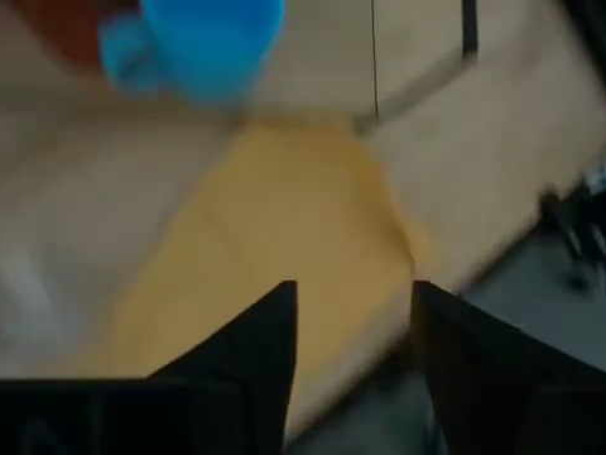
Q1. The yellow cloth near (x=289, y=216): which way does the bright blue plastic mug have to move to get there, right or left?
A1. right

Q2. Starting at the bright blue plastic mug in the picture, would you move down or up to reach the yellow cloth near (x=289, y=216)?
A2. down

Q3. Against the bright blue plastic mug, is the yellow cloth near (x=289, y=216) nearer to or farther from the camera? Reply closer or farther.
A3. farther

